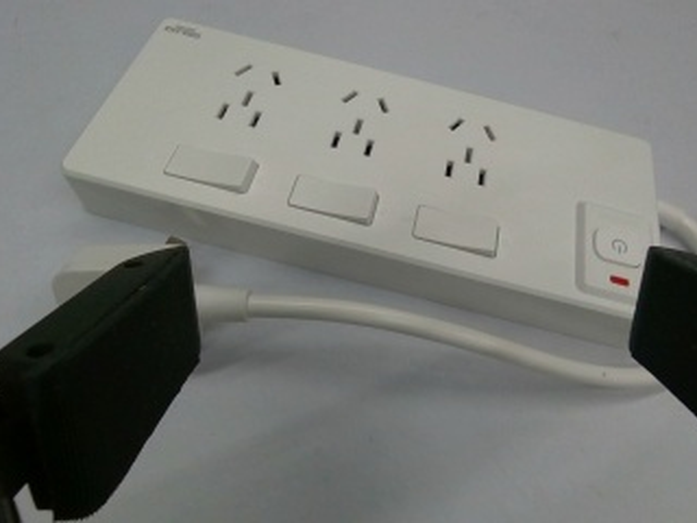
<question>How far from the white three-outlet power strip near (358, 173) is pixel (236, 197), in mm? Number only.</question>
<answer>43</answer>
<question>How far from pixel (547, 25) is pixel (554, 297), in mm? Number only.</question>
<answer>184</answer>
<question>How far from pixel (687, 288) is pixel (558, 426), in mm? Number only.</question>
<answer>93</answer>
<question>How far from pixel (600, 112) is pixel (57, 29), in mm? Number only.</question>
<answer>264</answer>
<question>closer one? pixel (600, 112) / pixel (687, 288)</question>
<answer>pixel (687, 288)</answer>
